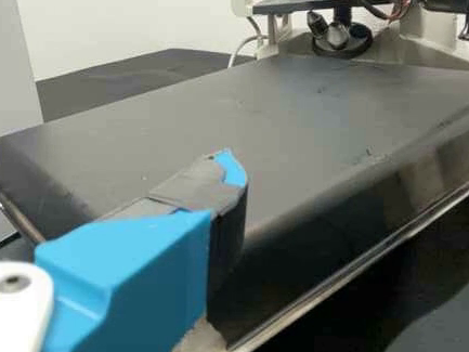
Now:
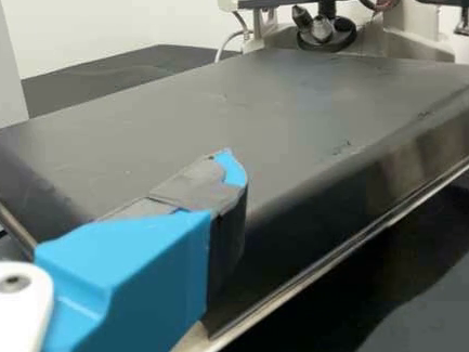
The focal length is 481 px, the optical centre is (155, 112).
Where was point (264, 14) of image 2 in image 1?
[279, 20]
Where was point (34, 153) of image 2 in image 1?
[49, 157]
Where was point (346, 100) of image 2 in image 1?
[363, 108]
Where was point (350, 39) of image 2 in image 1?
[366, 46]
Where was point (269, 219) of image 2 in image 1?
[288, 229]
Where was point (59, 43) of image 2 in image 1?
[71, 47]
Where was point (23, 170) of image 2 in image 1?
[39, 174]
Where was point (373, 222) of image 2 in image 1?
[392, 233]
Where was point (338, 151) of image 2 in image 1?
[357, 160]
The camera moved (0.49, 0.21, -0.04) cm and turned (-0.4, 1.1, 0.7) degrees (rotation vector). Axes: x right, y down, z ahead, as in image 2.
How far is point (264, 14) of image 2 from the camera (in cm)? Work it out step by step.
Same point in image 1: (279, 20)
Lens distortion: small
Without the rotation = (279, 20) rotated by (0.4, -1.1, -0.7) degrees = (268, 16)
Parallax in x = 268 - 264 = 4 px, too small to triangulate
Estimated depth: about 68.6 cm
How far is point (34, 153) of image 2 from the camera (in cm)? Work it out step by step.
Same point in image 1: (49, 157)
Lens distortion: small
Without the rotation = (49, 157) rotated by (0.4, -1.1, -0.7) degrees = (40, 155)
Parallax in x = 40 - 34 = 6 px, too small to triangulate
Estimated depth: about 36.1 cm
